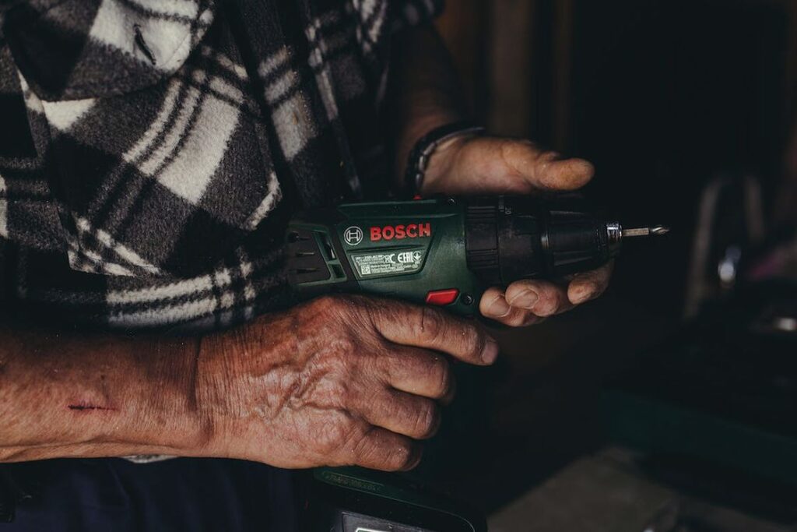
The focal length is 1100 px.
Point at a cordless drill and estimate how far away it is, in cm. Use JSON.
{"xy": [447, 247], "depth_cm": 63.0}
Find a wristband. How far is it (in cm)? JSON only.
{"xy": [429, 149], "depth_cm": 74.8}
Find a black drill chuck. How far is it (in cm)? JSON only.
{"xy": [535, 237], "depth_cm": 62.3}
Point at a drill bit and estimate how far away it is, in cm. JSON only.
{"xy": [645, 231], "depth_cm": 63.4}
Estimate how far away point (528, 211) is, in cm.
62.6
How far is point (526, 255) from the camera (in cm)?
62.5
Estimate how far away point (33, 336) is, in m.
0.568
